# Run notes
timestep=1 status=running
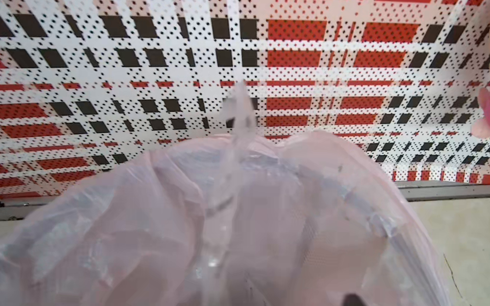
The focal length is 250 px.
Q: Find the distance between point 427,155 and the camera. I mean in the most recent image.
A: About 44 cm from the camera.
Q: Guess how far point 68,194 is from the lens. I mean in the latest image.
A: Its depth is about 15 cm.
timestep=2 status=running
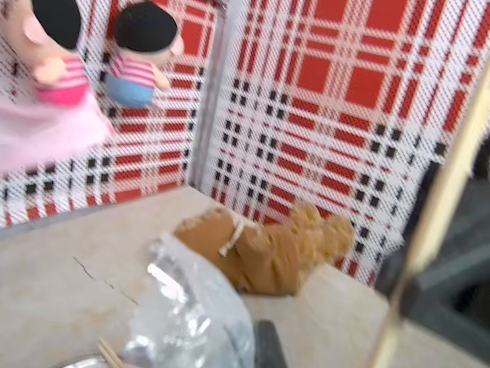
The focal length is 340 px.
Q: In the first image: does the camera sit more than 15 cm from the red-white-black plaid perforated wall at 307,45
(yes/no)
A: Yes.
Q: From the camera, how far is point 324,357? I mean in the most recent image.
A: Depth: 49 cm.
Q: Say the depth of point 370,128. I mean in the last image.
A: Depth: 69 cm.
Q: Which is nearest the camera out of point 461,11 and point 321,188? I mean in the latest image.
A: Point 461,11 is closer to the camera.
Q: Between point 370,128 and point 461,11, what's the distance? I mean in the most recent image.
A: They're about 25 cm apart.
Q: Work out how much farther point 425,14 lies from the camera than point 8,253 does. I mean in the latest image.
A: Estimated 8 cm.
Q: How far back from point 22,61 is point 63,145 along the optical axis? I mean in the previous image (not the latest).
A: Estimated 9 cm.
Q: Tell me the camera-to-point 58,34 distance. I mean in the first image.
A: It's roughly 30 cm from the lens.
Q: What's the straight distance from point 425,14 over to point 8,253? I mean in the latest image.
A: It's about 79 cm.
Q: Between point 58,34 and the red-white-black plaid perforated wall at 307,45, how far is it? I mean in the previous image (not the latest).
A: Looks like 27 cm.
